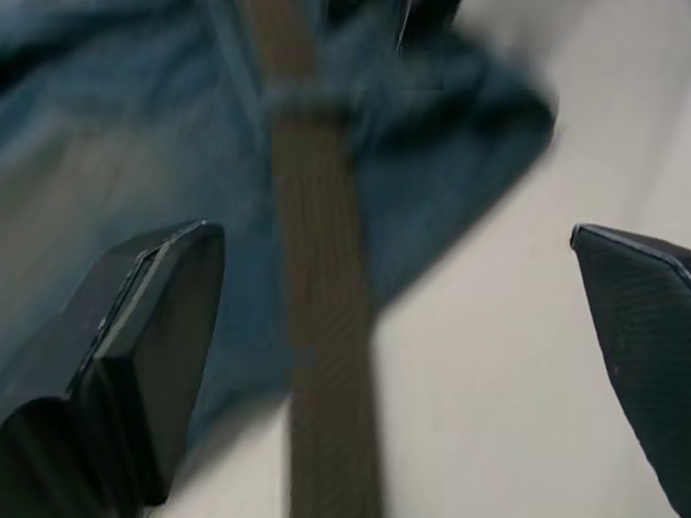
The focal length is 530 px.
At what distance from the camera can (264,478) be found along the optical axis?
0.17 meters

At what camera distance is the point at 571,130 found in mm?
223

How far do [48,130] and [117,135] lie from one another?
4.4cm

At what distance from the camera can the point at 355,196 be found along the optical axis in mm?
207

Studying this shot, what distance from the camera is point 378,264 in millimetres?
195

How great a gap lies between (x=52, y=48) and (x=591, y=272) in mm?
320

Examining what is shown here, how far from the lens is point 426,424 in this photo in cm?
16.6

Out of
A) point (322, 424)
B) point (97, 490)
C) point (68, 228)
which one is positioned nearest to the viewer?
point (97, 490)

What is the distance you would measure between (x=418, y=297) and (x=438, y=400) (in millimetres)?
39

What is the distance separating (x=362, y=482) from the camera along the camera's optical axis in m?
0.16

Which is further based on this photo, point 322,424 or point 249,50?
point 249,50

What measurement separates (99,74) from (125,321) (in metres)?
0.28

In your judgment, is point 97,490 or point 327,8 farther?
point 327,8

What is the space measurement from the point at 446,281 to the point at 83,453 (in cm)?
15.1

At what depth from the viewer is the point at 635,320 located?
0.08m

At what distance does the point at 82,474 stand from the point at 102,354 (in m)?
0.01

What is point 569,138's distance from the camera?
221 mm

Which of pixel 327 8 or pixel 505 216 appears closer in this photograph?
pixel 505 216

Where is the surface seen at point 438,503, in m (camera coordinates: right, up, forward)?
(0.026, -0.070, 0.152)

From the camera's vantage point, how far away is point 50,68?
29.7 centimetres

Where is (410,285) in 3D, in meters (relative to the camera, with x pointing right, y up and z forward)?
(0.024, -0.010, 0.195)

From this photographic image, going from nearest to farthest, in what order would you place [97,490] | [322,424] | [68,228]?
[97,490] < [322,424] < [68,228]

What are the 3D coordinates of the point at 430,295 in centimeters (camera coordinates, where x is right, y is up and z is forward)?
(3.1, -1.3, 19.3)
